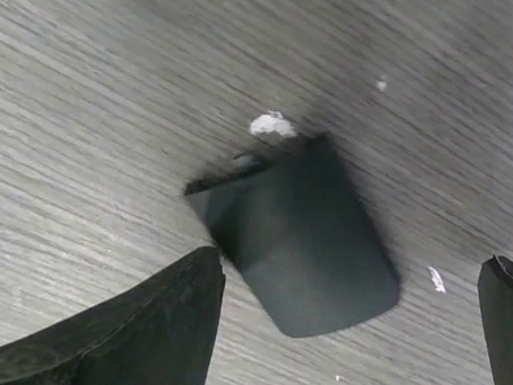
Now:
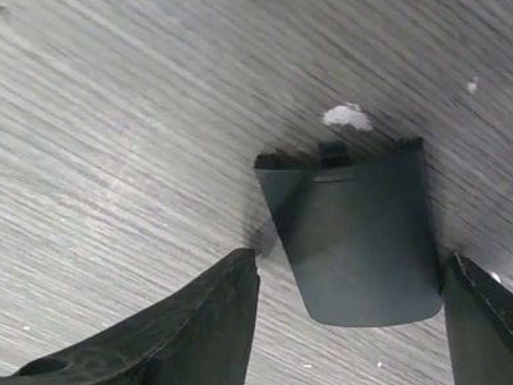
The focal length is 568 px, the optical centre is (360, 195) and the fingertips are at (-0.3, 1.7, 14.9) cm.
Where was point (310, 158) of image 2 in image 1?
[240, 168]
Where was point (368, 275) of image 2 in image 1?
[316, 278]
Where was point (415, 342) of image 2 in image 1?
[368, 349]
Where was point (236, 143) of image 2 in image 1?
[169, 160]
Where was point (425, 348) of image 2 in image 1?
[380, 355]
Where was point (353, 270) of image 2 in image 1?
[300, 274]
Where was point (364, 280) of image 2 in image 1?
[313, 284]
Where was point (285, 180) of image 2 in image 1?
[220, 191]
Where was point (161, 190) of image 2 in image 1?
[103, 215]
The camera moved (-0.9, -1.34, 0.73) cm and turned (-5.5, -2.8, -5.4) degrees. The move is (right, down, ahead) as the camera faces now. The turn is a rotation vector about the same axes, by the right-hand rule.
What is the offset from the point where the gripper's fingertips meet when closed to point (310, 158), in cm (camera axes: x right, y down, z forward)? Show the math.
Match in image 1: (240, 168)
Lens distortion: small
Corrected for the turn = (240, 168) rotated by (5.5, 2.8, 5.4) degrees = (273, 104)
Shift in y = 104 − 158 = -54 px
Pixels from centre = 104 − 195 = -91 px
Depth = (focal length × move down − pixels from centre × move ahead) / shift = (568 × (-1.34) − (-91) × 0.73) / (-54) = (-761.12 − (-66.43)) / (-54) = -694.69 / (-54) = 12.9 cm
Right of the camera = (x − centre x) × depth / focal length = (310 − 360) × 12.9 / 568 = -1.1 cm
Down from the camera = (y − centre y) × depth / focal length = (158 − 195) × 12.9 / 568 = -0.8 cm
Offset = (right, down, depth) − fingertips = (-1.1, -0.8, 12.9) − (-0.3, 1.7, 14.9) = (-0.8, -2.5, -2.0) cm
If I closed now, would that point be between the fingertips? no
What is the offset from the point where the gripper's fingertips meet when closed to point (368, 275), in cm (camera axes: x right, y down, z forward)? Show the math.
Match in image 1: (316, 278)
Lens distortion: small
Corrected for the turn = (316, 278) rotated by (5.5, 2.8, 5.4) degrees = (339, 220)
Shift in y = 220 − 275 = -55 px
Pixels from centre = 220 − 195 = 25 px
Depth = (focal length × move down − pixels from centre × move ahead) / shift = (568 × (-1.34) − 25 × 0.73) / (-55) = (-761.12 − 18.25) / (-55) = -779.37 / (-55) = 14.2 cm
Right of the camera = (x − centre x) × depth / focal length = (368 − 360) × 14.2 / 568 = 0.2 cm
Down from the camera = (y − centre y) × depth / focal length = (275 − 195) × 14.2 / 568 = 2.0 cm
Offset = (right, down, depth) − fingertips = (0.2, 2.0, 14.2) − (-0.3, 1.7, 14.9) = (0.5, 0.3, -0.7) cm
If I closed now, would that point be between the fingertips? yes
